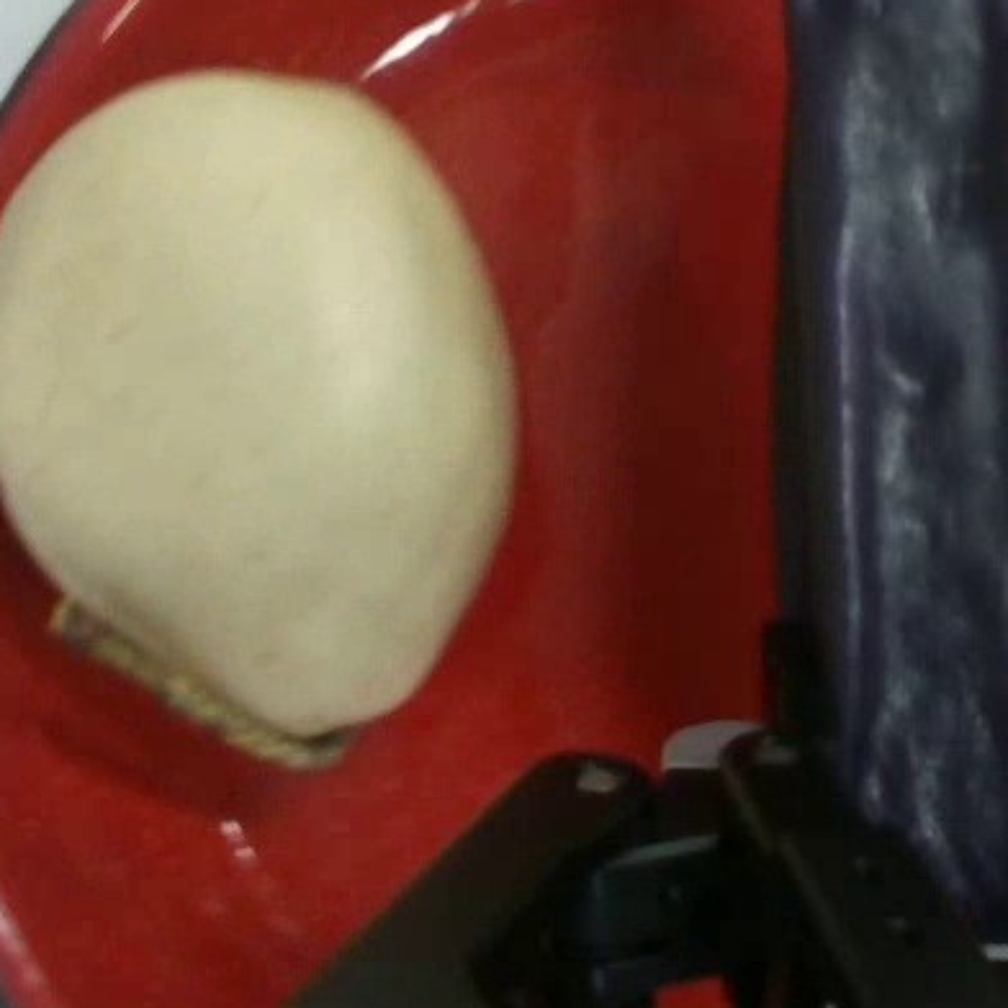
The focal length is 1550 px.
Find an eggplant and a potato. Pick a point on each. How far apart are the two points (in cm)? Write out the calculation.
Eggplant: pixel (937, 402), depth ≈ 16.0 cm
Potato: pixel (243, 402), depth ≈ 19.0 cm
Difference in the image plane ≈ 8.0 cm
Depth difference = 19.0 - 16.0 = 3.0 cm
Straight-line distance = √(difference in the image plane² + depth difference²) = √(8.0² + 3.0²) = 8.5 cm
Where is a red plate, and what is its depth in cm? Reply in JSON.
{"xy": [603, 93], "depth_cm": 25.4}
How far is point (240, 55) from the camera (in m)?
0.236
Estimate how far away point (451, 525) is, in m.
0.202
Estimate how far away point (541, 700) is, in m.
0.246
